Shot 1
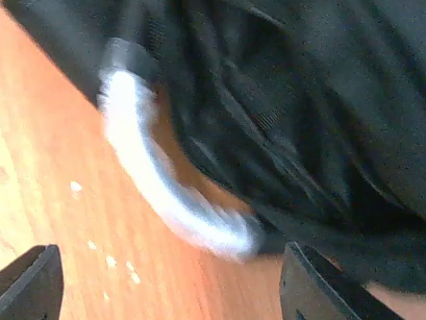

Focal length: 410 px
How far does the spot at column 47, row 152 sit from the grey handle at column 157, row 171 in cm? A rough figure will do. 7
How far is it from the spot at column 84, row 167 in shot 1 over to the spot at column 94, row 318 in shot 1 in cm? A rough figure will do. 7
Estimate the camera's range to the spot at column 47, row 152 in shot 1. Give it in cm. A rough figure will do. 20
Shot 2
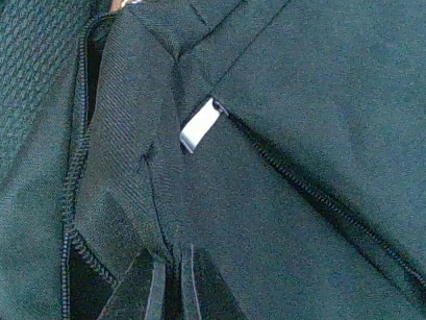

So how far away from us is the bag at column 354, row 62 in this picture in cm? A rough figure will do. 20
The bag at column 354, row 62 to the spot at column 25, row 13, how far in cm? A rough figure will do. 17
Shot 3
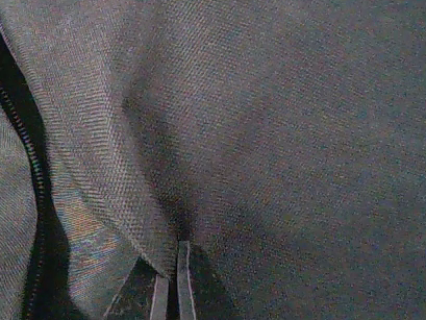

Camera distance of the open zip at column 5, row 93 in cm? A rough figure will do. 14
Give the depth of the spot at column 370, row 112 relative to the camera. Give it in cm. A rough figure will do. 16
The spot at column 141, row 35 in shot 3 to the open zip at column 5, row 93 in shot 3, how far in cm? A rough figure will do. 6
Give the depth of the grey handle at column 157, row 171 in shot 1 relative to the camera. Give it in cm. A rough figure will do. 17
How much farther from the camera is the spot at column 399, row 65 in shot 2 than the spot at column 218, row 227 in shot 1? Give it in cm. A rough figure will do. 3
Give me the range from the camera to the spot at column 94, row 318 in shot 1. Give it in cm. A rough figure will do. 20
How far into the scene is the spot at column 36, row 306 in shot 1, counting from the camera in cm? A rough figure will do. 8
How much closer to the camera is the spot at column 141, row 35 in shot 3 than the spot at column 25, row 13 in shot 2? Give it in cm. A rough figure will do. 7
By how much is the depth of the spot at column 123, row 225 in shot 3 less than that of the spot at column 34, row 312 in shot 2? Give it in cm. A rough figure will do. 5
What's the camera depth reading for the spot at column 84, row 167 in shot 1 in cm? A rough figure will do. 21
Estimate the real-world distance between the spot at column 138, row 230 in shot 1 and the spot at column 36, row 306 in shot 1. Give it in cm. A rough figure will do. 13
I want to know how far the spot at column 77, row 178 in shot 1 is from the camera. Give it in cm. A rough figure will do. 21
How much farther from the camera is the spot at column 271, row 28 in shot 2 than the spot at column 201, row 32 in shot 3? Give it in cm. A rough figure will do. 4
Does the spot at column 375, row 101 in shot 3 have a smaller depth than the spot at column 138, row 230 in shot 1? yes
